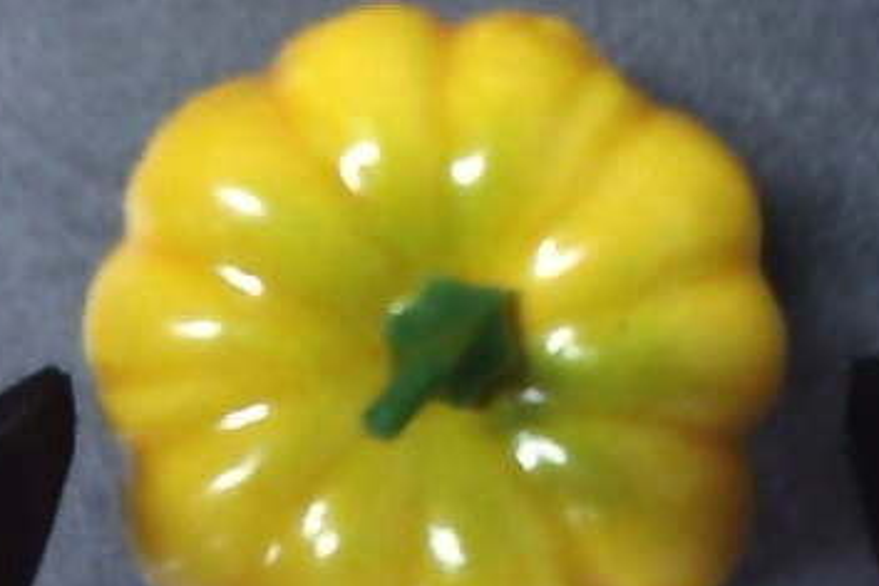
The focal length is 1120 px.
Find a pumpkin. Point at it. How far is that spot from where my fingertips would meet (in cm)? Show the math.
Where the fingertips would meet: at (468, 401), depth ≈ 12.3 cm
Pumpkin: at (435, 348), depth ≈ 10.9 cm
Ahead = object depth - fingertip depth = 10.9 - 12.3 = -1.4 cm
Right of the fingertips ≈ -0.3 cm
Down from the fingertips ≈ -0.9 cm
Distance = √(ahead² + right² + down²) = √((-1.4)² + (-0.3)² + (-0.9)²) = 1.7 cm
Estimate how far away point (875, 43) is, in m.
0.17
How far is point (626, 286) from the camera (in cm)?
11.6
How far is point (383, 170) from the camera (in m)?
0.12
